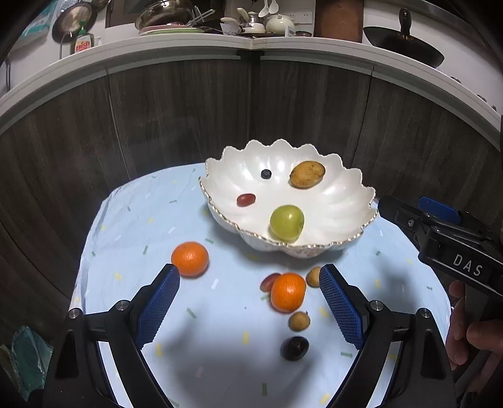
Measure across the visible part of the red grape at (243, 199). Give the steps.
True span ≈ 3.3 cm
Opposite edges: (236, 201), (255, 198)
Span in pixels = sqrt((255 - 236)^2 + (201 - 198)^2) = 19 px
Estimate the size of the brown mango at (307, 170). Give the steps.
True span ≈ 5.7 cm
Opposite edges: (307, 160), (307, 189)
Span in pixels = 189 - 160 = 29 px
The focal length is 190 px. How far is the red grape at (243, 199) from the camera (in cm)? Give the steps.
Distance from the camera = focal length * true span / span in pixels = 190 * 3.3 / 19 = 33.0 cm
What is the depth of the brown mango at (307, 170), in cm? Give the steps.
Distance from the camera = focal length * true span / span in pixels = 190 * 5.7 / 29 = 37.3 cm
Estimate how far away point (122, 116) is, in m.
0.331
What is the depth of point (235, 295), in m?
0.215
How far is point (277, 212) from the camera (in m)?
0.255
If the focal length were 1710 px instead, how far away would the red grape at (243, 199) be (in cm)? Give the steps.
Distance from the camera = focal length * true span / span in pixels = 1710 * 3.3 / 19 = 297.0 cm
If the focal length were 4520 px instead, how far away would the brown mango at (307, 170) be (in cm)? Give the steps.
Distance from the camera = focal length * true span / span in pixels = 4520 * 5.7 / 29 = 888.4 cm
